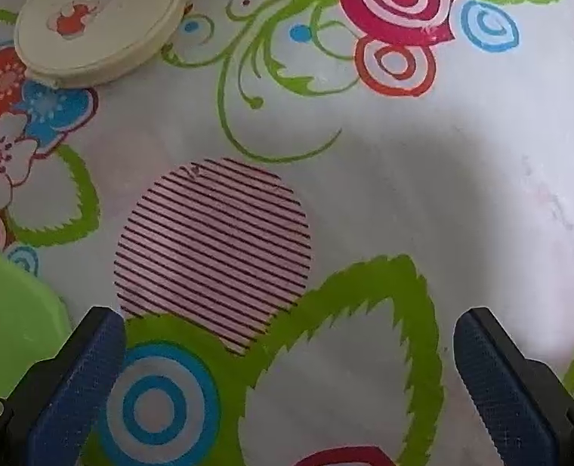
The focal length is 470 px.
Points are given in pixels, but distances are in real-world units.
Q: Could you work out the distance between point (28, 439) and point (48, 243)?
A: Around 8.2 centimeters.
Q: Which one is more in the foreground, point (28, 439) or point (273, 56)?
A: The nearer one is point (28, 439).
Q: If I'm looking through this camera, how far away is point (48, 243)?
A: Its depth is about 13.6 centimeters.
